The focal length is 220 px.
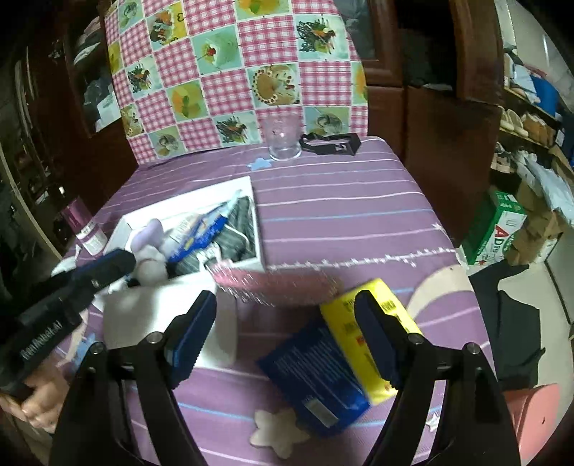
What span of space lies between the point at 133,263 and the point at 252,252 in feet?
0.389

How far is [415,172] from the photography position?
57.3cm

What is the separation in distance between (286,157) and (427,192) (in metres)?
0.499

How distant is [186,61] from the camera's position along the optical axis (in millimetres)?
378

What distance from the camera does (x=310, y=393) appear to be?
14.6 centimetres

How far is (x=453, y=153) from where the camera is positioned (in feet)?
1.627

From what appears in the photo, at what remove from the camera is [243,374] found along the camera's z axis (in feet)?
0.553

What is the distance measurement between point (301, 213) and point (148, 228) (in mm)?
226

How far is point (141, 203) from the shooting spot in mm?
459

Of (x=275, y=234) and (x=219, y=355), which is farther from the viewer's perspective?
(x=275, y=234)

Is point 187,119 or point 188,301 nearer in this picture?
point 188,301

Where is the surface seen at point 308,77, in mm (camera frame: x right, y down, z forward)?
(57, -368, 411)

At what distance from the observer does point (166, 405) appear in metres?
0.041

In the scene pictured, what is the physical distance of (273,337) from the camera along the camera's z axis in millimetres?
193

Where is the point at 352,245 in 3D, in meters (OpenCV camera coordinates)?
(0.083, 0.011, 0.261)

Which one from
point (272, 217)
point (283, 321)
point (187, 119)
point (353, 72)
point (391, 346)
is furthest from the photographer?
point (187, 119)

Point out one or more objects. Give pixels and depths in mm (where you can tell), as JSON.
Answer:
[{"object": "black clip", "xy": [330, 143], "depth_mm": 485}, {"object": "clear glass", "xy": [283, 140]}, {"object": "star cutout", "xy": [280, 429]}, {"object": "pink glittery pouch", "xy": [273, 283], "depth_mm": 152}, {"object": "white folded cloth", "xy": [169, 312], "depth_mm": 161}]

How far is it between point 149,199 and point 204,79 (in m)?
0.334
